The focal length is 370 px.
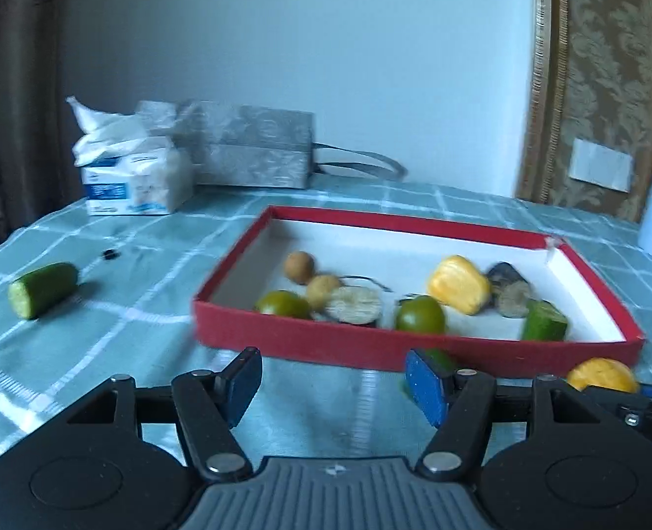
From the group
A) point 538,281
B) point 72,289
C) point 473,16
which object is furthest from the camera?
point 473,16

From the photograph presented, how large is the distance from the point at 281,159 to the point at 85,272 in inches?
12.79

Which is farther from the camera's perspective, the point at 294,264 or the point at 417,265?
the point at 417,265

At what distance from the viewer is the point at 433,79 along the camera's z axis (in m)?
0.697

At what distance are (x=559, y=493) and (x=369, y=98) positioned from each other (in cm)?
80.4

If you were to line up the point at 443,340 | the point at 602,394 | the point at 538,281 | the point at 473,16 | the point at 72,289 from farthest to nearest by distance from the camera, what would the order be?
the point at 473,16, the point at 538,281, the point at 72,289, the point at 443,340, the point at 602,394

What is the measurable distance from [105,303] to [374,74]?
0.694 metres

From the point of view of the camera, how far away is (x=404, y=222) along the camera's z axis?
365mm

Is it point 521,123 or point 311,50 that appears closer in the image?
point 521,123

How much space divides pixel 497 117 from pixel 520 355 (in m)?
0.690

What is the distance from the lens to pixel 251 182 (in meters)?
0.524

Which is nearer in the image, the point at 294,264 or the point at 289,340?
the point at 289,340

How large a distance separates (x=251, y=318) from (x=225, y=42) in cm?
77.6

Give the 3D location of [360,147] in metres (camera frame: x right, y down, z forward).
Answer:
(0.075, -0.261, 0.786)

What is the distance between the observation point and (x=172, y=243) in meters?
0.360

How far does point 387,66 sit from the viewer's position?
703mm

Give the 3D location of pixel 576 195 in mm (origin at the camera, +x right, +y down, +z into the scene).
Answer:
(556, -155, 672)

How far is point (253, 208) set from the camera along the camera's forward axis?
471 mm

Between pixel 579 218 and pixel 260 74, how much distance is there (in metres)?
0.732

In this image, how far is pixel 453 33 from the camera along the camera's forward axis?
645mm

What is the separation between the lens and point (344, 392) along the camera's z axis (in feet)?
0.648

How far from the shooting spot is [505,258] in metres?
0.353

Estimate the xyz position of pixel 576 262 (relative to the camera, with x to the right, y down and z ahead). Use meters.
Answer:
(0.246, -0.003, 0.303)
